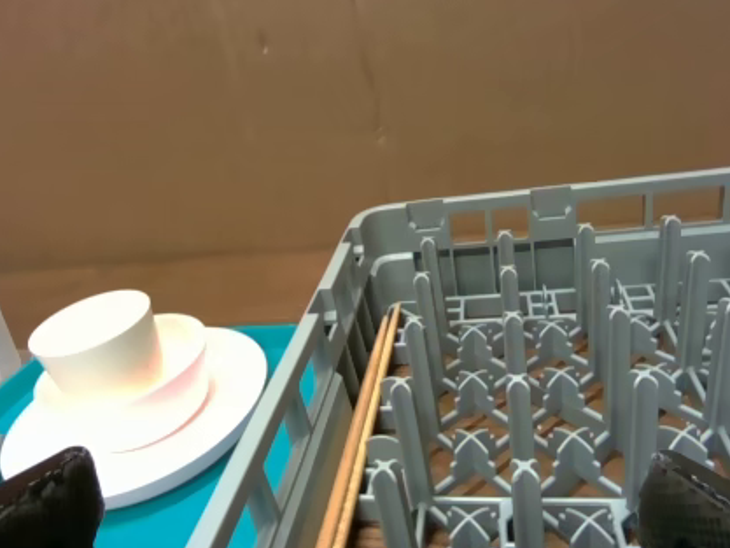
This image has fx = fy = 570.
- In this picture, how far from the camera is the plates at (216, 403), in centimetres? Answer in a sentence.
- The estimated depth of the plates at (216, 403) from the camera is 40.2 centimetres.
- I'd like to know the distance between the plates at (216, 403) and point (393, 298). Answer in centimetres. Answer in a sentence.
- The Euclidean distance from the plates at (216, 403) to point (393, 298) measures 16.1 centimetres.
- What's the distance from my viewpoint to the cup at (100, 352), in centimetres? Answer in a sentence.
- The camera sees the cup at (100, 352) at a depth of 35.5 centimetres.
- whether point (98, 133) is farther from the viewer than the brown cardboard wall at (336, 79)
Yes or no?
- Yes.
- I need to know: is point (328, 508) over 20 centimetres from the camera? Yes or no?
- Yes.
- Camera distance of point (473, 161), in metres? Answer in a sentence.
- From where the picture was taken, point (473, 161) is about 0.591 metres away.
